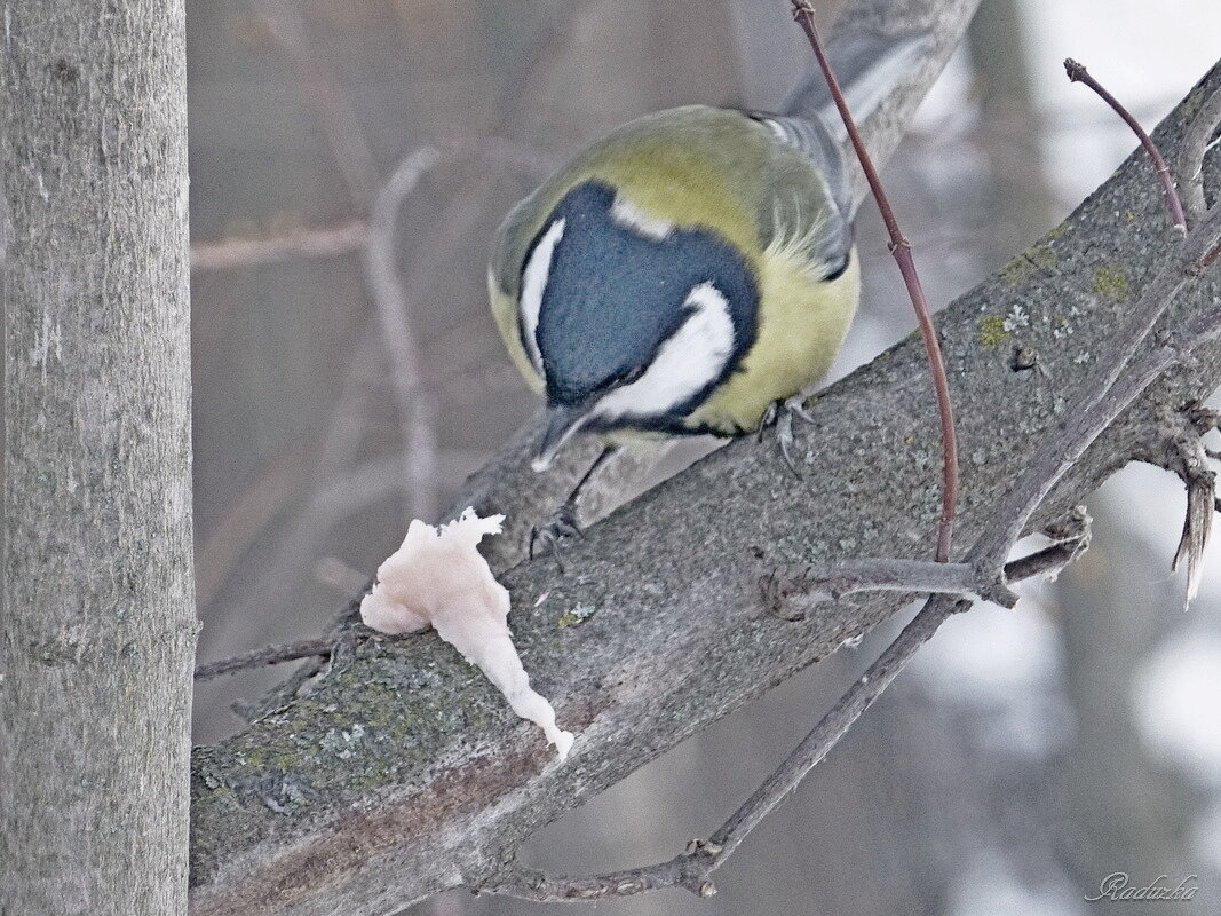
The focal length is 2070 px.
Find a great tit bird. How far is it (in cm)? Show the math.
Position in the image: (690, 263)
Edges: (536, 455), (921, 40)
Size in the image = sqrt((921 - 536)^2 + (455 - 40)^2) = 566 px
Physical size ≈ 8.5 cm
Depth = focal length * physical size / size in the image = 2070 * 8.5 / 566 = 31.1 cm
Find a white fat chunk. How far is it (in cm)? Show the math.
Position in the image: (458, 608)
Edges: (404, 537), (568, 748)
Size in the image = sqrt((568 - 404)^2 + (748 - 537)^2) = 267 px
Physical size ≈ 3.3 cm
Depth = focal length * physical size / size in the image = 2070 * 3.3 / 267 = 25.6 cm
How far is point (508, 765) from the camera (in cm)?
24.3
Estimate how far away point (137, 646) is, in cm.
22.2
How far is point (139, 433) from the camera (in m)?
0.219
